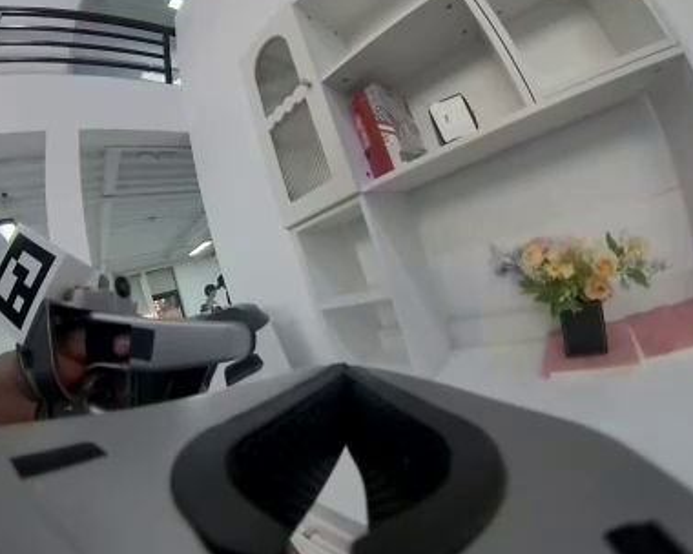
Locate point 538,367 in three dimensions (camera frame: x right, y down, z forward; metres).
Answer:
(0.430, 0.217, 0.544)

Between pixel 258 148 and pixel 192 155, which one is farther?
pixel 192 155

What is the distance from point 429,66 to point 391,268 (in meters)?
0.60

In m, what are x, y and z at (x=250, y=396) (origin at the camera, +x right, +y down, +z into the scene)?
(-0.034, 0.043, 0.094)

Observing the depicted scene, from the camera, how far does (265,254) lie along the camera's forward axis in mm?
1347

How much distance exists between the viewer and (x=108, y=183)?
1.97 m

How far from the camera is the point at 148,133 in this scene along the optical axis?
150.4 cm

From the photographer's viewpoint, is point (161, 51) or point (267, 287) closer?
point (267, 287)

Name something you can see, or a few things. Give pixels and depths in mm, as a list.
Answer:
- red upright book (376,130): 628 mm
- small black-and-white box (453,117): 453 mm

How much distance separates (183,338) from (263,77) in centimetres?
90.6

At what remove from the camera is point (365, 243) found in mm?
957

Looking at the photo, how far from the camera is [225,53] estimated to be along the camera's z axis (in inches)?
47.10

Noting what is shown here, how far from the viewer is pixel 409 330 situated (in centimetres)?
66.1

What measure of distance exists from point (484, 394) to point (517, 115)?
1.831 ft

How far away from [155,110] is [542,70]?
7.302ft

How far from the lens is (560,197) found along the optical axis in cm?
54.9

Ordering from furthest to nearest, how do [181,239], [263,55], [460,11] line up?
[181,239]
[263,55]
[460,11]

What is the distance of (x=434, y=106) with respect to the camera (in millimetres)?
461
